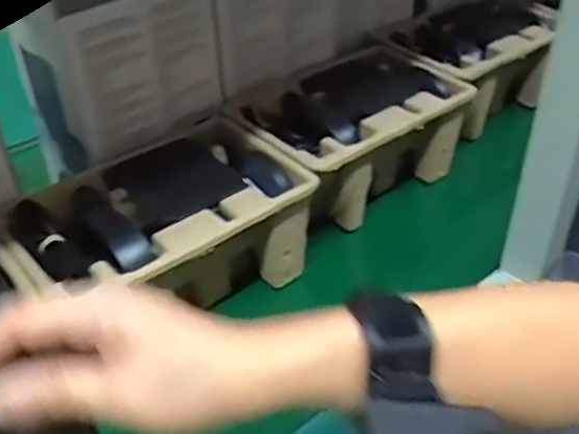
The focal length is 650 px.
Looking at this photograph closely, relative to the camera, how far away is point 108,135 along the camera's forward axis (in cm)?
57.6

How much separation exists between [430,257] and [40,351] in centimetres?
60.3

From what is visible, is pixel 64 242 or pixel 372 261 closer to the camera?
pixel 64 242

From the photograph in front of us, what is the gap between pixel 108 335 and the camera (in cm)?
27.4

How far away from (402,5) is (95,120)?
0.44 meters

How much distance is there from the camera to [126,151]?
0.60 meters

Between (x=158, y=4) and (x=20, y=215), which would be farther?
(x=158, y=4)

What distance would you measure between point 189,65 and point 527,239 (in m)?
0.34

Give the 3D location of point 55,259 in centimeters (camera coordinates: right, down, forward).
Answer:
(-16.8, 3.1, 48.0)

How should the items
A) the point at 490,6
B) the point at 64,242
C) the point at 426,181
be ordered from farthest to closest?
the point at 490,6 > the point at 426,181 > the point at 64,242

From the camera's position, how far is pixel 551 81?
48.0 centimetres

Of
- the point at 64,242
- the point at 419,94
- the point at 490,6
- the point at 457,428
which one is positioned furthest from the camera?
the point at 490,6

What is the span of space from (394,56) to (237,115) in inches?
8.14

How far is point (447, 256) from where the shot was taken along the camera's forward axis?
2.759ft

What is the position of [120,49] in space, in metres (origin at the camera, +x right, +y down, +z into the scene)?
(-0.140, -0.139, 0.552)

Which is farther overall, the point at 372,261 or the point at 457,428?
the point at 372,261

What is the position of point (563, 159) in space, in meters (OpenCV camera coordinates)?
(0.214, -0.045, 0.501)

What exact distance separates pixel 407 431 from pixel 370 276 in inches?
16.54

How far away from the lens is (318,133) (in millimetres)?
611

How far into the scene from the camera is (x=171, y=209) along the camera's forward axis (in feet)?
2.59

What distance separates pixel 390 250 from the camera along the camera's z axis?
0.72m

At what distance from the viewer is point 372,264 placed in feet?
2.27

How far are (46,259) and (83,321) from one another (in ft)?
0.73
